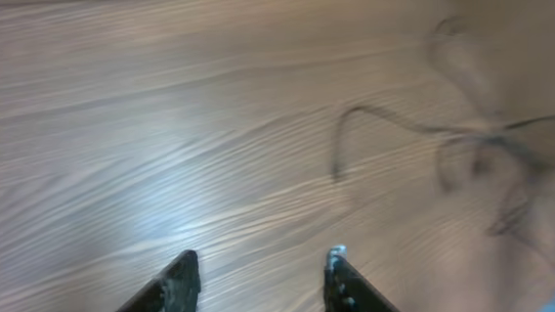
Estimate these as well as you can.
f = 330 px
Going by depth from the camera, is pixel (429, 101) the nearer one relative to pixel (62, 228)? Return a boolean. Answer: false
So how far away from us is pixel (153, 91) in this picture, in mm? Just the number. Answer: 505
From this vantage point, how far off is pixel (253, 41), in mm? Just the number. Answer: 604
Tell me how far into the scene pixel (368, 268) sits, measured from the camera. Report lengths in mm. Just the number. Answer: 579
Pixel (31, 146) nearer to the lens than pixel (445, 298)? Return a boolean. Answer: true
